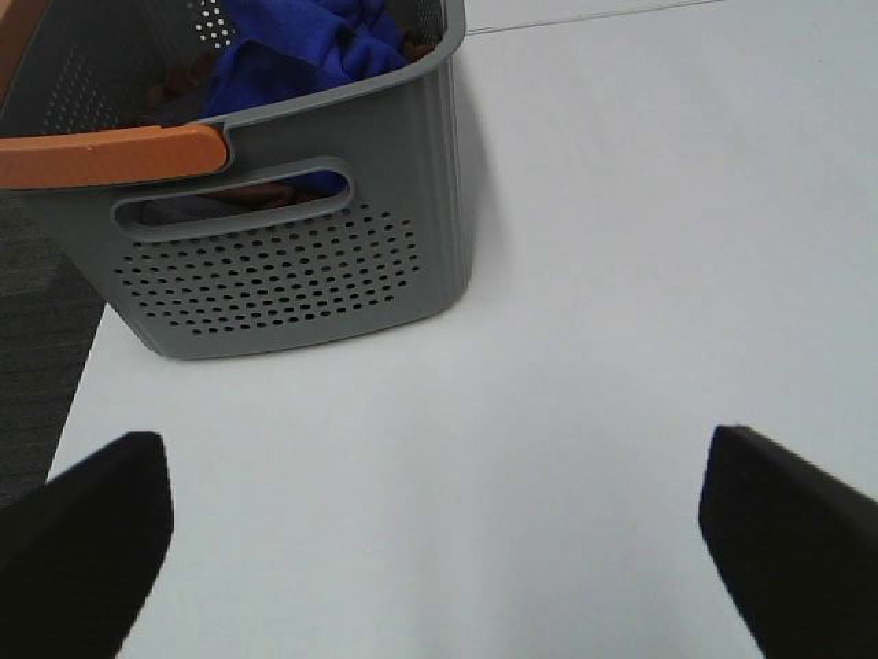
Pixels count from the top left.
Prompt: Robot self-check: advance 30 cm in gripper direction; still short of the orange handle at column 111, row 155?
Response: No

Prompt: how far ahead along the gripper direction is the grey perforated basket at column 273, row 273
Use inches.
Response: Around 10.6 in to go.

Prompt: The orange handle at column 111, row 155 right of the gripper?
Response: No

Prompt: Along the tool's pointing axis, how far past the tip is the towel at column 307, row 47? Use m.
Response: Roughly 0.426 m ahead of the tips.

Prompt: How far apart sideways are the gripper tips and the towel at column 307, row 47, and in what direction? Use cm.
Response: For the towel at column 307, row 47: 8.7 cm left.

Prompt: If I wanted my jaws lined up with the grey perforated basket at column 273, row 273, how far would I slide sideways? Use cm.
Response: 9.0 cm left.

